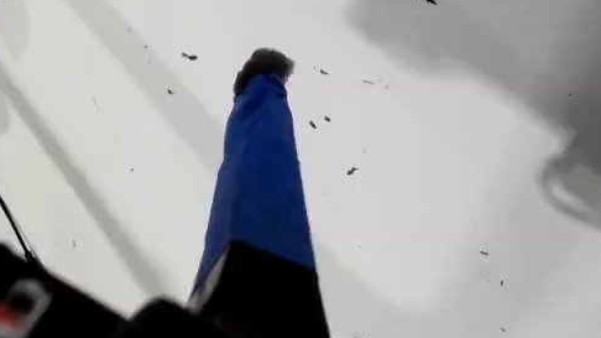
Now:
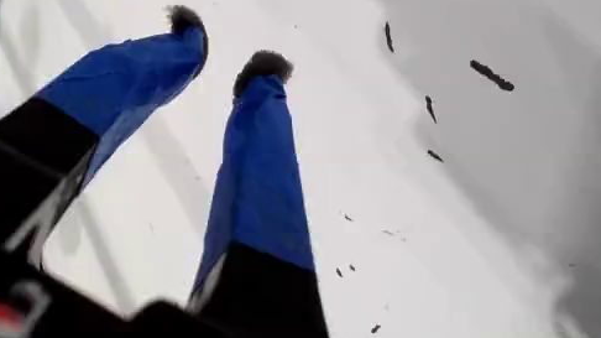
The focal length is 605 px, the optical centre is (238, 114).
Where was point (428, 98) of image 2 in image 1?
out of view
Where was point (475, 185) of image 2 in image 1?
[471, 26]
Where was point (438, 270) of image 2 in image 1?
[425, 115]
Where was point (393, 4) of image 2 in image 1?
out of view
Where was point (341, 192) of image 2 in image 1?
[315, 45]
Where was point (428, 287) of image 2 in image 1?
[414, 132]
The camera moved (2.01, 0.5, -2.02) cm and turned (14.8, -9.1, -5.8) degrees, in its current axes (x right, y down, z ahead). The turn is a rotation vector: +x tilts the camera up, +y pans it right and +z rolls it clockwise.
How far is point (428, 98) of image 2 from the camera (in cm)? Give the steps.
Match in image 1: out of view, so can't triangulate
Depth by eye ≈ 17.6 cm
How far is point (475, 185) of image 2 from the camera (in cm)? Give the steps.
Match in image 1: (471, 26)
Lens distortion: small
Corrected for the turn = (471, 26) rotated by (-14.8, 9.1, 5.8) degrees = (590, 214)
Disparity in x = 590 - 475 = 115 px
Pixels from centre = 590 - 238 = 352 px
Depth = (focal length · move right - pixels from centre · move ahead) / disparity = (605 · 2.01 - 352 · (-2.02)) / 115 = (1216.05 - (-711.04)) / 115 = 1927.09 / 115 = 16.8 cm
